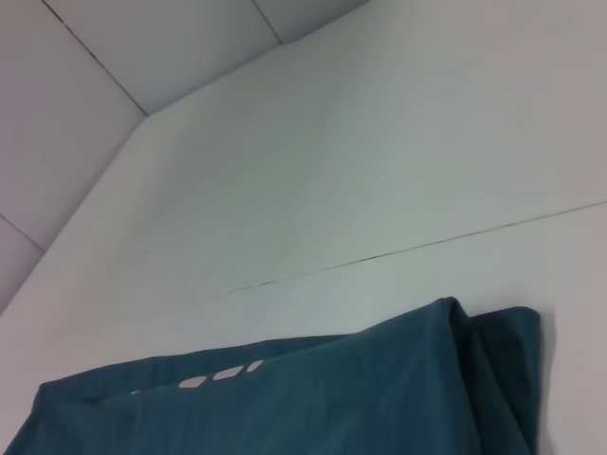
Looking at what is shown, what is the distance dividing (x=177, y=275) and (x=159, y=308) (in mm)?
46

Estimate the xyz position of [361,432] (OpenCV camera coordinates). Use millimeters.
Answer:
(32, 123, 350)

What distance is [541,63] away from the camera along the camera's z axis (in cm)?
52.2

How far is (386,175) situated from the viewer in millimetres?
542

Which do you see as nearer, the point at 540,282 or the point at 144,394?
the point at 540,282

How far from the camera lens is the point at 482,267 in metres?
0.393

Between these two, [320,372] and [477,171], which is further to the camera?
[477,171]

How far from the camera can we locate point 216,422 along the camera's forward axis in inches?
17.24

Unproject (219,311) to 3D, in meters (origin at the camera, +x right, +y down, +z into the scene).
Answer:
(-0.085, 0.078, 0.549)

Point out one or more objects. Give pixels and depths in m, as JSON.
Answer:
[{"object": "shirt", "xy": [313, 397], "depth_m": 0.395}]

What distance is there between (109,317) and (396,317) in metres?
0.426

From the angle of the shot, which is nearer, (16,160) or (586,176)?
(586,176)

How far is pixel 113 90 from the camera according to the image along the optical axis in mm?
1210

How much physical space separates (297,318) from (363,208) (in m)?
0.124

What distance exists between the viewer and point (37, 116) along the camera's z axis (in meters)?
1.069

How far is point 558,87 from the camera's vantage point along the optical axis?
1.580 ft

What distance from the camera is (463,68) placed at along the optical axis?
596 millimetres

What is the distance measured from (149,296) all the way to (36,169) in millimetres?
532
